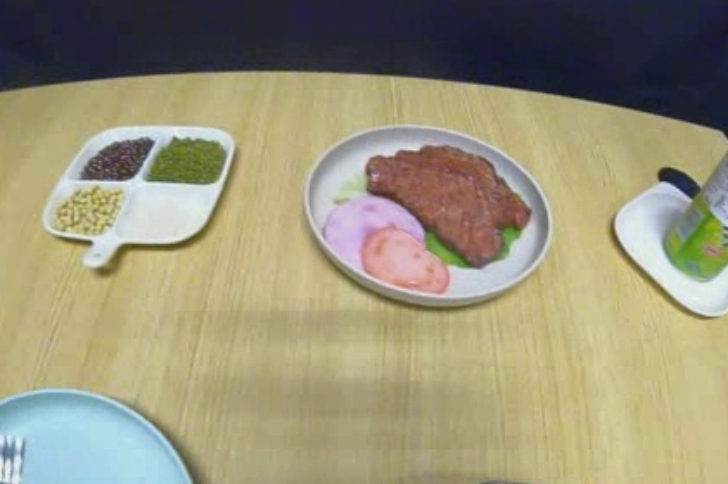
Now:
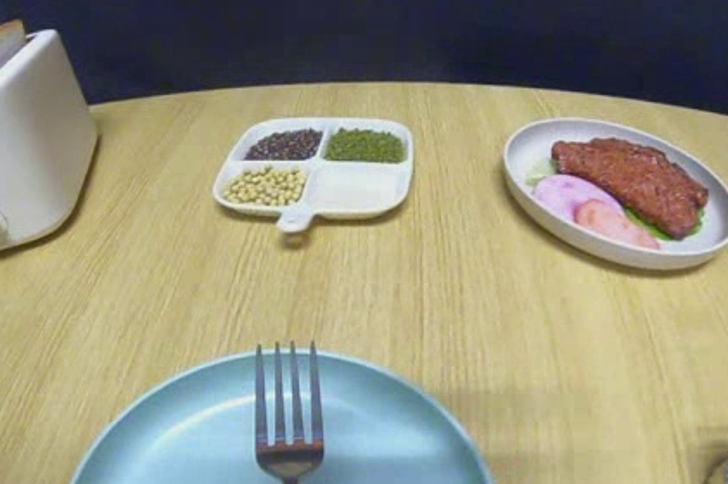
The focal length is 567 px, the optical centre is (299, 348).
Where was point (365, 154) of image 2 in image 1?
[185, 172]
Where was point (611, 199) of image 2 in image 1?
[413, 223]
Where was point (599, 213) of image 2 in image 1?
[391, 241]
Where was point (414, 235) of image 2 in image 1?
[210, 261]
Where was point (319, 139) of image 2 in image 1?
[149, 151]
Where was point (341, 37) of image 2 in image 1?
[208, 22]
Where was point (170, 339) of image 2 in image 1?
out of view
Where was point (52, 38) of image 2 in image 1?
out of view
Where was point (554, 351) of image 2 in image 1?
[304, 389]
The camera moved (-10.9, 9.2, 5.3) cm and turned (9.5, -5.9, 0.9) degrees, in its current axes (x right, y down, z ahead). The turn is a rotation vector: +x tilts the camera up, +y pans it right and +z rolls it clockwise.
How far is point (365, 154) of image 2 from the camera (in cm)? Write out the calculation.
Same point in image 1: (185, 172)
Lens distortion: too large to triangulate
Estimated depth ≈ 45.2 cm
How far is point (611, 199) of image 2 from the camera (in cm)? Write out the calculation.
Same point in image 1: (413, 223)
Lens distortion: too large to triangulate
Estimated depth ≈ 38.2 cm
